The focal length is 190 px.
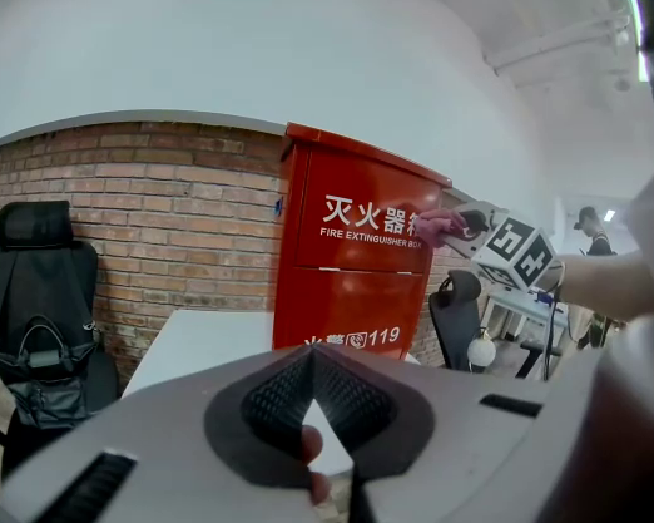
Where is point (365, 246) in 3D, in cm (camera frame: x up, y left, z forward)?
(2.6, -6.7, 32.9)

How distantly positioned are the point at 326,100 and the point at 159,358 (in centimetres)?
94.3

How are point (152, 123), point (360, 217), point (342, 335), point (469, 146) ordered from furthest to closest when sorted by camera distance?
point (469, 146)
point (152, 123)
point (342, 335)
point (360, 217)

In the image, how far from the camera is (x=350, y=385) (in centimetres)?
8.1

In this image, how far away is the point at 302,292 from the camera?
308 millimetres

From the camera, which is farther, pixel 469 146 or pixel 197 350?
pixel 469 146

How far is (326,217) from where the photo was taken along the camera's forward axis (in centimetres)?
29.5

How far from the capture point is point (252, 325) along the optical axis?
0.645 metres

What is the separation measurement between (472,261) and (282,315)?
0.982 feet

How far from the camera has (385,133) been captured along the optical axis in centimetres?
63.7

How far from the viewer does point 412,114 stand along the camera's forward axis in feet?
2.190

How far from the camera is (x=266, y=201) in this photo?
2.174 ft

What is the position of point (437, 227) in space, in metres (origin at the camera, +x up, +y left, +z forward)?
(0.057, -0.196, 0.309)

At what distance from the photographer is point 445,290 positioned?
94.6 centimetres

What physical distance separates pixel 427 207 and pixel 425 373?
1.195 feet

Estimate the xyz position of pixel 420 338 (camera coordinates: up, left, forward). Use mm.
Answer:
(-532, -650, 1220)

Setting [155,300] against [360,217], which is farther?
[155,300]

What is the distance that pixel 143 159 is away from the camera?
1.459 feet

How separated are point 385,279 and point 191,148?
75.1 centimetres

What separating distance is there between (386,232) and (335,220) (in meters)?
0.104

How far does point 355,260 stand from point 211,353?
47.6 cm

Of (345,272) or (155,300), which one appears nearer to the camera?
(345,272)

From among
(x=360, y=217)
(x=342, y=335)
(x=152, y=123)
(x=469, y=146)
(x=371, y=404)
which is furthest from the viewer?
(x=469, y=146)
